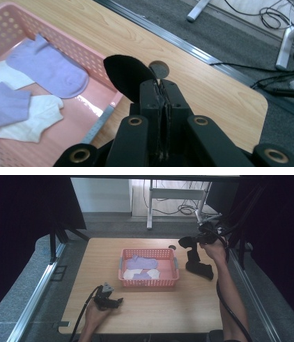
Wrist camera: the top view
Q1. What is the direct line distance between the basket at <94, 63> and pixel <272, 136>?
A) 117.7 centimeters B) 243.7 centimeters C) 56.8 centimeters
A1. A

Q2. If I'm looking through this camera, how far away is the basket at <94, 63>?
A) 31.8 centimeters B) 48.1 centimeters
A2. A

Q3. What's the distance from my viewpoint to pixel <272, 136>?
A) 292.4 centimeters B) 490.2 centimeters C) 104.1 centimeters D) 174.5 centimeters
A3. C

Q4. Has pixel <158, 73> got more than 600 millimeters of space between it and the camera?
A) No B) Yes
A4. A

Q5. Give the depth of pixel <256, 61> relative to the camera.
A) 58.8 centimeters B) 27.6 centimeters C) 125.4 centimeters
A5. C

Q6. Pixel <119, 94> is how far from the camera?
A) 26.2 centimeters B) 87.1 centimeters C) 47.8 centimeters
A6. A

